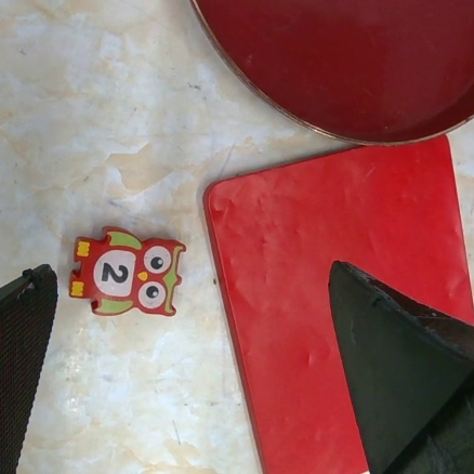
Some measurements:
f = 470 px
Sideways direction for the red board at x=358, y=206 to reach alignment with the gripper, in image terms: left.
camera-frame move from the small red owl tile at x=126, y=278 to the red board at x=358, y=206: 165 mm right, 47 mm up and 51 mm forward
